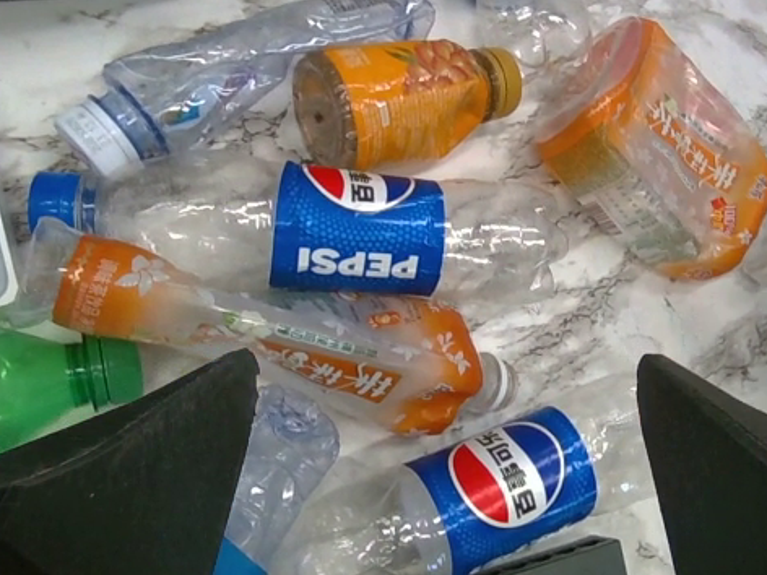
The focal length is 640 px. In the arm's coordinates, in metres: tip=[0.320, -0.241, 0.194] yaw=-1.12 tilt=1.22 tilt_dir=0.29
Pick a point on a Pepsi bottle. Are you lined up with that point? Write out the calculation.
Pepsi bottle: at (402, 531)
Where the gripper would land if it went straight down: (332, 422)
Error right in the image ~ 0.029 m
Error up in the image ~ -0.044 m
Image right, in the arm's axes = (cos(yaw), sin(yaw)) = (cos(-1.12), sin(-1.12)) = (0.436, -0.900)
Image up, in the arm's axes = (-sin(yaw), cos(yaw)) = (0.900, 0.436)
Move = error right * image right + error up * image up = 0.029 * (0.436, -0.900) + (-0.044) * (0.900, 0.436) = (-0.027, -0.045) m
Target = tip + move = (0.320, -0.241) + (-0.027, -0.045) = (0.293, -0.286) m
Length of the move = sqrt((-0.027)**2 + (-0.045)**2) = 0.052 m
Lined up (within 0.02 m)? 0.052 >= 0.02, so no
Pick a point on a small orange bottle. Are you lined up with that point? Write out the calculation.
Small orange bottle: at (377, 104)
Where the gripper would land if it went straight down: (332, 422)
Error right in the image ~ 0.008 m
Error up in the image ~ 0.142 m
Image right, in the arm's axes = (cos(yaw), sin(yaw)) = (cos(-1.12), sin(-1.12)) = (0.436, -0.900)
Image up, in the arm's axes = (-sin(yaw), cos(yaw)) = (0.900, 0.436)
Move = error right * image right + error up * image up = 0.008 * (0.436, -0.900) + 0.142 * (0.900, 0.436) = (0.131, 0.055) m
Target = tip + move = (0.320, -0.241) + (0.131, 0.055) = (0.451, -0.186) m
Length of the move = sqrt(0.131**2 + 0.055**2) = 0.142 m
Lined up (within 0.02 m)? 0.142 >= 0.02, so no
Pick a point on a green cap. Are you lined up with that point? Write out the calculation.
Green cap: at (114, 359)
Where the gripper would land if it went straight down: (332, 422)
Error right in the image ~ -0.085 m
Error up in the image ~ 0.021 m
Image right, in the arm's axes = (cos(yaw), sin(yaw)) = (cos(-1.12), sin(-1.12)) = (0.436, -0.900)
Image up, in the arm's axes = (-sin(yaw), cos(yaw)) = (0.900, 0.436)
Move = error right * image right + error up * image up = -0.085 * (0.436, -0.900) + 0.021 * (0.900, 0.436) = (-0.018, 0.086) m
Target = tip + move = (0.320, -0.241) + (-0.018, 0.086) = (0.302, -0.155) m
Length of the move = sqrt((-0.018)**2 + 0.086**2) = 0.088 m
Lined up (within 0.02 m)? 0.088 >= 0.02, so no
